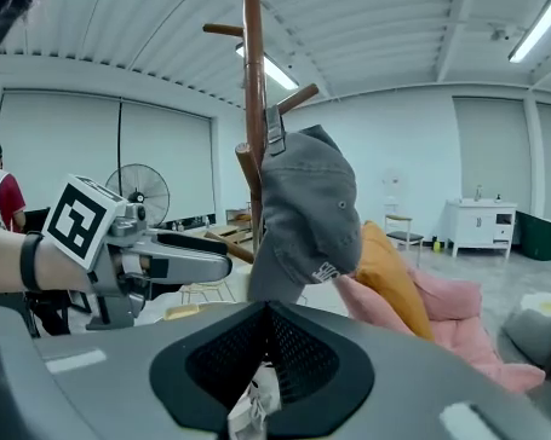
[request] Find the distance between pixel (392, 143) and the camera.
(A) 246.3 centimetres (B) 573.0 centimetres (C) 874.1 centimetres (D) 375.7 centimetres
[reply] A
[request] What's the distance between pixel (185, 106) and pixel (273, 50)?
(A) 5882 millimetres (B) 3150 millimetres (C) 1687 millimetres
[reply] C
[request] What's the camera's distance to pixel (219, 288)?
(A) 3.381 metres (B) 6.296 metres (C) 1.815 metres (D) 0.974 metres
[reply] C
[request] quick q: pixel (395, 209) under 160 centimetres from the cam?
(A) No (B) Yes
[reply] A
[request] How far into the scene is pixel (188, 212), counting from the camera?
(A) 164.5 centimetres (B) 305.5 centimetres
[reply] B
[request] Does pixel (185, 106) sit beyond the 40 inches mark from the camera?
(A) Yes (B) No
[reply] A
